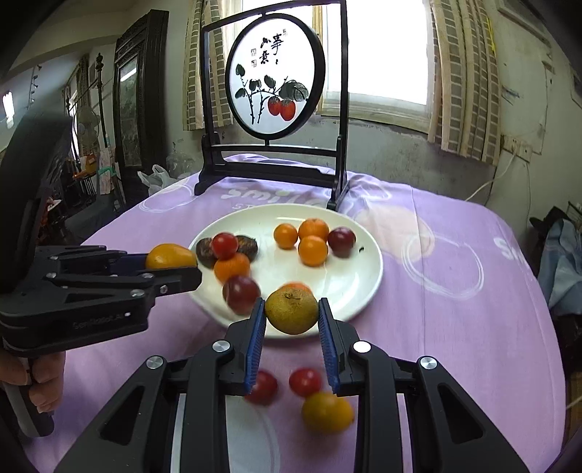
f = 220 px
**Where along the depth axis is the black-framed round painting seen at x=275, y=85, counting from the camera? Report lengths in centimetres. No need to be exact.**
Around 36 cm.

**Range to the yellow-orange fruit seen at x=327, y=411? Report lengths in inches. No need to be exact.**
Around 5 in.

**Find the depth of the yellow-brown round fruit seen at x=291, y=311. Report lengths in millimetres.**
It's about 105 mm away.

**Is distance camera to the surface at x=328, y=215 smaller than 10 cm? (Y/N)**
N

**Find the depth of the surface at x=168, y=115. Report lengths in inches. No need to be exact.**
It's about 48 in away.

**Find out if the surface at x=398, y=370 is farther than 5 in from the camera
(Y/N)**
N

